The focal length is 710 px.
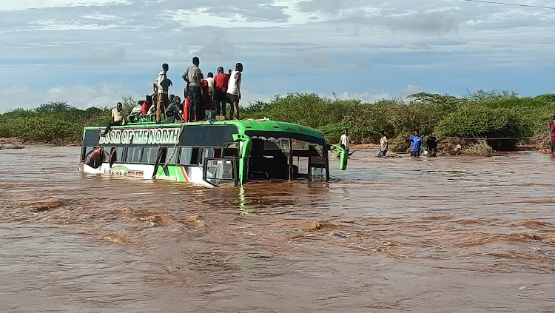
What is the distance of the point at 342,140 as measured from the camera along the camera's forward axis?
89.5 ft

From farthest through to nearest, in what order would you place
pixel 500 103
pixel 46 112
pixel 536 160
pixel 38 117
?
pixel 46 112
pixel 38 117
pixel 500 103
pixel 536 160

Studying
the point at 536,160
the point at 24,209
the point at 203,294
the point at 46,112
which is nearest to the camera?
the point at 203,294

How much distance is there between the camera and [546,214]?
1149cm

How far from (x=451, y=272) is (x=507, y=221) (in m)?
3.99

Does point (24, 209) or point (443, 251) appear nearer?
point (443, 251)

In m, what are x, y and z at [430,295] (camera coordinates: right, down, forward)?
(1.35, 1.23, 6.23)

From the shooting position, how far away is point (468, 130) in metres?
33.3

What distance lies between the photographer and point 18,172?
23.6m

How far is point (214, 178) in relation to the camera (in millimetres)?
16062

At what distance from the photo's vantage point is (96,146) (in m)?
22.2

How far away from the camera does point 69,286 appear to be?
676 centimetres

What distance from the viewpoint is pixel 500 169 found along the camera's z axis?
2286cm

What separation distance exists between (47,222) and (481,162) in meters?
19.2

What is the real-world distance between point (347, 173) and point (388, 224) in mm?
11616

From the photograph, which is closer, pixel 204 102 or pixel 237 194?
pixel 237 194

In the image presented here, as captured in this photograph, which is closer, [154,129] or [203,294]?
[203,294]

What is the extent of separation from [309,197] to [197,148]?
3.56 m

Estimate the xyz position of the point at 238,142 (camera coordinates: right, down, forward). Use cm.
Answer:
(-84, -30, 1529)

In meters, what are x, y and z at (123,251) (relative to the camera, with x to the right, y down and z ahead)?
(-1.89, 1.16, 8.66)

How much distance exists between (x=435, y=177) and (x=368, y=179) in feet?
6.30

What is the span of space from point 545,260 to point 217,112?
460 inches

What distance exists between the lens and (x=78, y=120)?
62.4m
